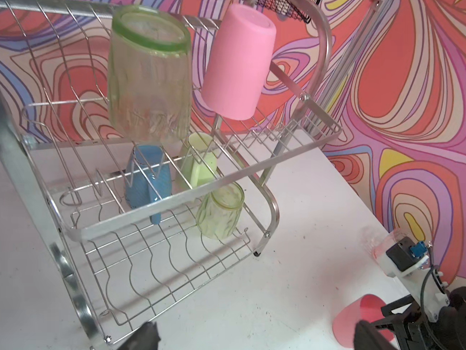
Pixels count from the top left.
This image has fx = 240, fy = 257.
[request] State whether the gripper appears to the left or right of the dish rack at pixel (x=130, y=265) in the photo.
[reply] right
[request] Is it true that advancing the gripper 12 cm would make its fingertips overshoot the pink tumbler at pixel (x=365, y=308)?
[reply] no
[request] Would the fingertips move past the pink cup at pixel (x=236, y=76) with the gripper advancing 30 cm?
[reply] yes
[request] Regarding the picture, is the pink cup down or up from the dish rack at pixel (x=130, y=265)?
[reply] up
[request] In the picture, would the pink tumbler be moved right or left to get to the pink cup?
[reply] left
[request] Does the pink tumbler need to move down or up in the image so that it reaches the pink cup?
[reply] up
